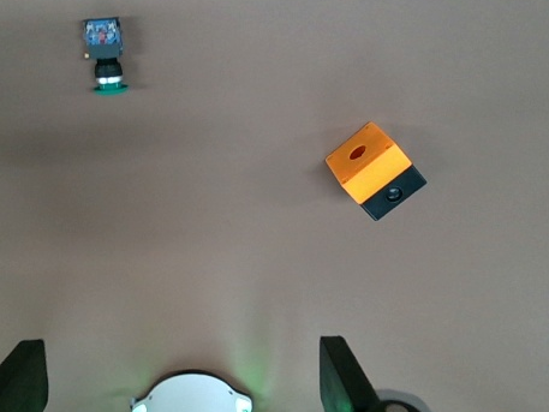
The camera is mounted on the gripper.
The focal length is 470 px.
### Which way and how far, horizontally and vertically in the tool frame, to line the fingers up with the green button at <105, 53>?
9.8 cm left; 14.8 cm up

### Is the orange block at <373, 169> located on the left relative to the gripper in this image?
no

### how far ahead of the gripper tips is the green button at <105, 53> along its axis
33.4 cm

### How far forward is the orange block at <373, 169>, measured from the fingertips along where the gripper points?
33.8 cm

